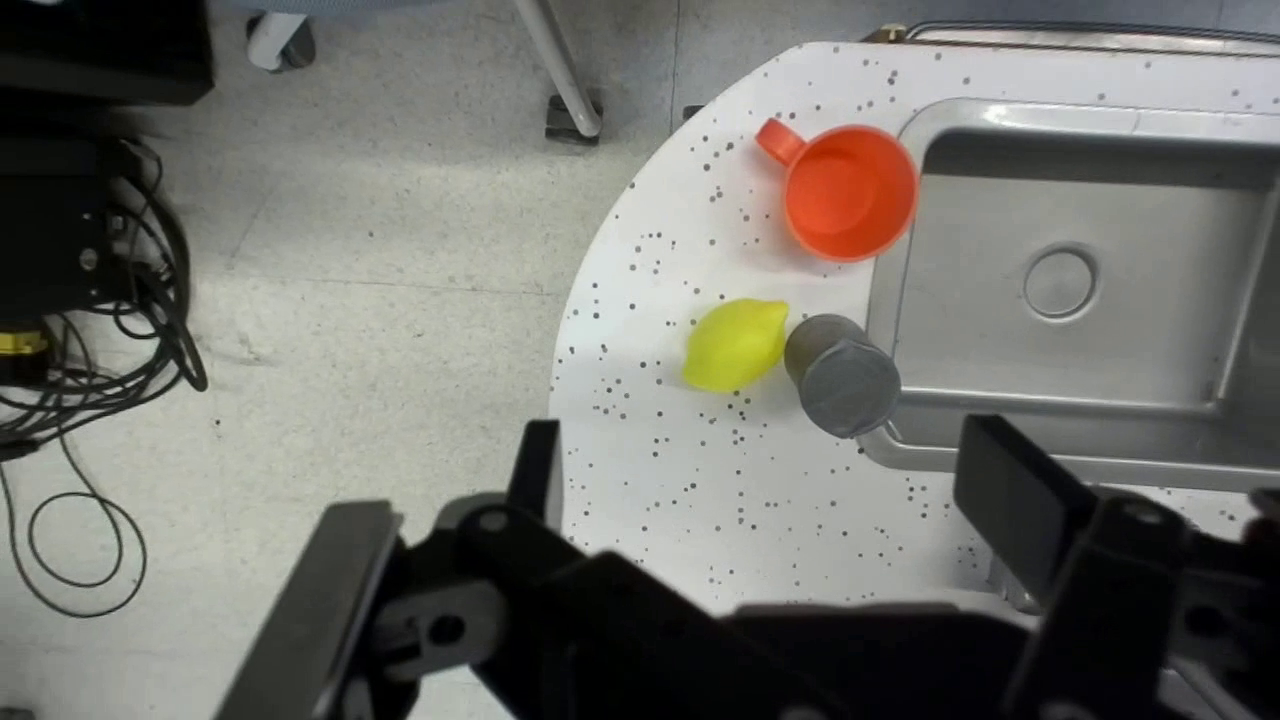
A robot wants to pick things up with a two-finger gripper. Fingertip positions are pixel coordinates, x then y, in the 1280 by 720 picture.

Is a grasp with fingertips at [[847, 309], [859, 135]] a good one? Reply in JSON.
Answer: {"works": false, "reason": "finger_hits_object"}

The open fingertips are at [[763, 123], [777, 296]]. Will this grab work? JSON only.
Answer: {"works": false, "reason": "blocked"}

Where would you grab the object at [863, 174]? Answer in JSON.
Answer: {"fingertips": [[787, 260], [870, 103]]}

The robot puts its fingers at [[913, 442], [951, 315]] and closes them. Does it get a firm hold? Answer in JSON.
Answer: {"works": false, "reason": "misses"}

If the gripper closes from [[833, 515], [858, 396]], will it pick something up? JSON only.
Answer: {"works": false, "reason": "finger_hits_object"}

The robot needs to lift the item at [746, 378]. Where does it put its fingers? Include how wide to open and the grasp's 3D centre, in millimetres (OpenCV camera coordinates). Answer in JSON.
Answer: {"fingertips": [[795, 428], [818, 300]], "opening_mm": 64, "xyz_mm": [78, 3, 343]}

